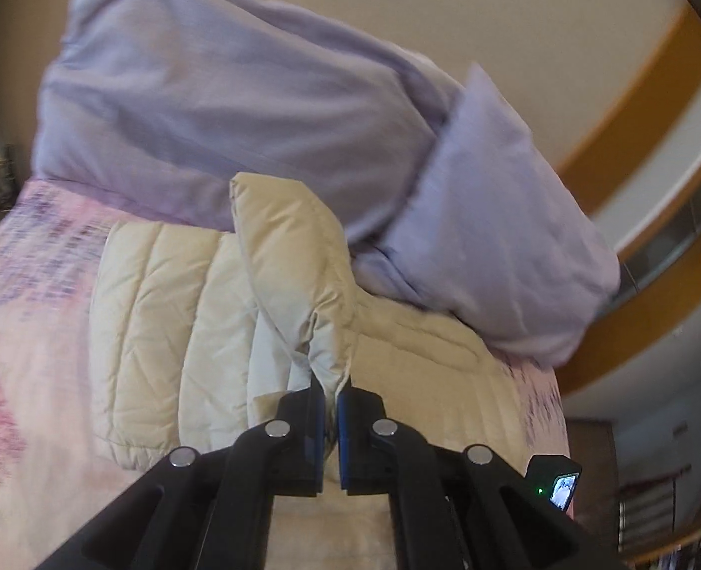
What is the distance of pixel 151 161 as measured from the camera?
0.293 m

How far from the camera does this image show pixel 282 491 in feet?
0.199

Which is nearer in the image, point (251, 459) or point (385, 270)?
point (251, 459)

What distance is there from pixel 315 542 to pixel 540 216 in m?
0.483

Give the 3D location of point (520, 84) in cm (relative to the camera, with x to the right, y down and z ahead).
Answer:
(27.8, -32.1, 35.7)

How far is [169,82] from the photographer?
0.235 meters

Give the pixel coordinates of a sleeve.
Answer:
(297,267)

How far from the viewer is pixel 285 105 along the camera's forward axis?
281 mm

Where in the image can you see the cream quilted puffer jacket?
(172, 317)

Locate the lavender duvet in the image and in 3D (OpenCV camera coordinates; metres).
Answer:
[212, 98], at (-0.143, -0.201, 0.258)

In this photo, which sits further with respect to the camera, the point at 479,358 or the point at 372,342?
the point at 479,358

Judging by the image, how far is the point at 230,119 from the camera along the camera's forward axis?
10.85 inches

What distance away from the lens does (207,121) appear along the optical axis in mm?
272

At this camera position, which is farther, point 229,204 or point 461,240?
point 461,240

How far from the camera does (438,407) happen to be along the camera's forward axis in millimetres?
391

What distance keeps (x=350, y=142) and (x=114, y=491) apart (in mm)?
429

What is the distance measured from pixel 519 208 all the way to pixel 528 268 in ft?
0.334

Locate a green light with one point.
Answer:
(541, 491)

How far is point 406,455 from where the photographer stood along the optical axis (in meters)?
0.065

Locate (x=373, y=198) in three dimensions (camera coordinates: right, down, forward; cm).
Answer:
(3.1, -11.2, 38.8)

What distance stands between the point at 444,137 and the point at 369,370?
12.36 inches
